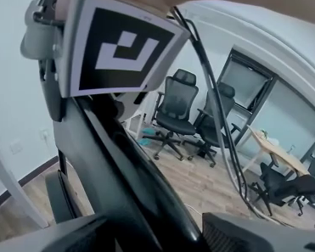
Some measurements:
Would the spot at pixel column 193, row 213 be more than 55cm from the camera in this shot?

Yes

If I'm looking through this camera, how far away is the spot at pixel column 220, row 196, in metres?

About 1.353m

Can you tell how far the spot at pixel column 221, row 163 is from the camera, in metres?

About 2.044m

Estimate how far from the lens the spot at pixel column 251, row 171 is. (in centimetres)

About 215.2cm

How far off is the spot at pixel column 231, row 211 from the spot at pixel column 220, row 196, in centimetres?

About 22.9cm

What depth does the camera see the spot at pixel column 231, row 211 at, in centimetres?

About 118.2cm

